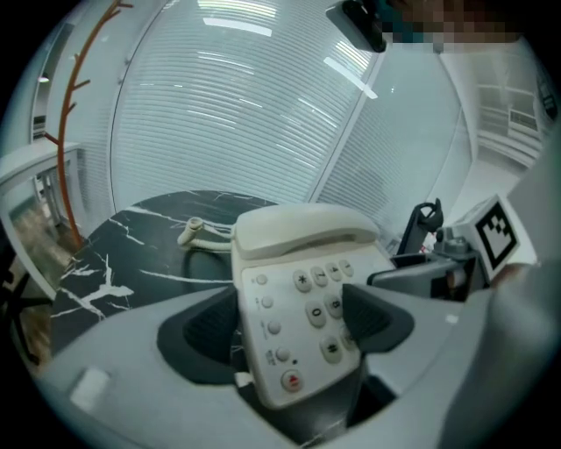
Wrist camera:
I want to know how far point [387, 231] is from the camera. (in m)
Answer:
About 0.977 m from the camera.
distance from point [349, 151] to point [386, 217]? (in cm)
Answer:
That's roughly 65.4 cm.
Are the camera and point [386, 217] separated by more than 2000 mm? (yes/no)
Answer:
No
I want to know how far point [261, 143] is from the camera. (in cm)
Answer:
Close to 51.8 cm.
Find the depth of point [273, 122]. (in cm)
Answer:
47.6 cm or so.
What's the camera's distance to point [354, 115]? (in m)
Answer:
Estimated at 0.475 m.
